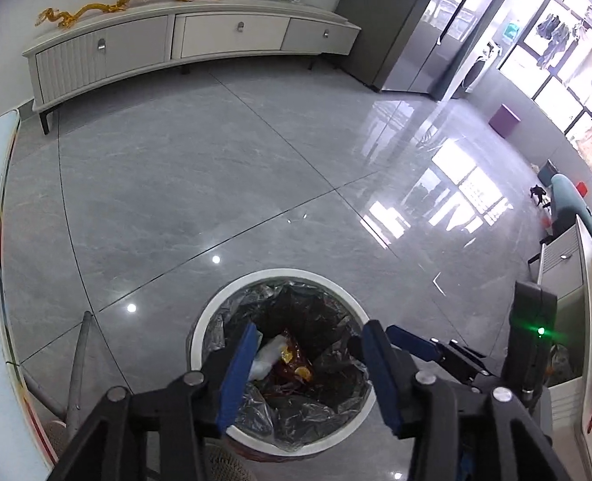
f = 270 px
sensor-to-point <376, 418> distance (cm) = 52
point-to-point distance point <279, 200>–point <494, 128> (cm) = 330
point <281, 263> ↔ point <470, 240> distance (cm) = 86
